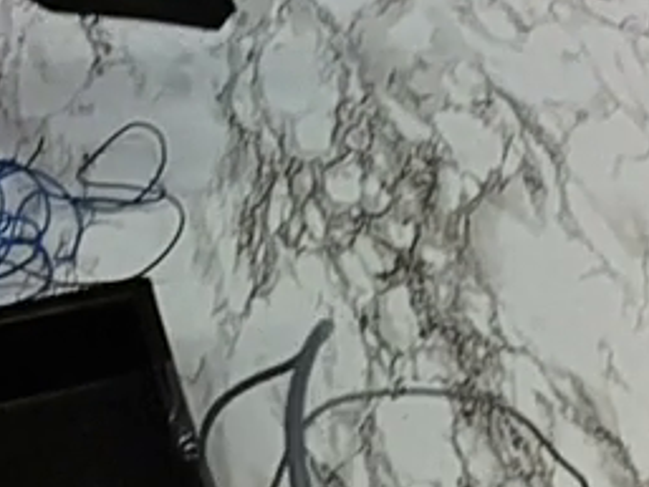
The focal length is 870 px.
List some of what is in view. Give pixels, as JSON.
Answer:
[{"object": "grey cable", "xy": [304, 465]}]

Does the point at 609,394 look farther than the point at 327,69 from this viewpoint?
No

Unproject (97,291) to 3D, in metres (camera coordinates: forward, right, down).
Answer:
(0.364, -0.097, 0.021)

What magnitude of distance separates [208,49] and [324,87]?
8.2cm

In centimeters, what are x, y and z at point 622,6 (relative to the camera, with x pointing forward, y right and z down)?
(67.5, 24.7, -19.6)

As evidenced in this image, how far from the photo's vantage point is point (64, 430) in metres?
0.402

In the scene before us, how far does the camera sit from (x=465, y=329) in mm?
479

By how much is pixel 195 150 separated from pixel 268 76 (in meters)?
0.079

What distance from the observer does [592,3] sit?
66.8cm

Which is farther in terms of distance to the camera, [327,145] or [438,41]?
[438,41]

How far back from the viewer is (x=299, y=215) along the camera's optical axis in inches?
19.75

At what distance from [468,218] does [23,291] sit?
0.858 feet

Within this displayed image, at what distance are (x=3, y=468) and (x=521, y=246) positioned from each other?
1.045 feet

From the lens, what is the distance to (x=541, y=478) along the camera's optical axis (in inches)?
17.14

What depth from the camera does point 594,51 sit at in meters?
0.634

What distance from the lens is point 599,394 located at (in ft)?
1.535

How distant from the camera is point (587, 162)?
0.565 metres

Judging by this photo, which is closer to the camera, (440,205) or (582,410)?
(582,410)
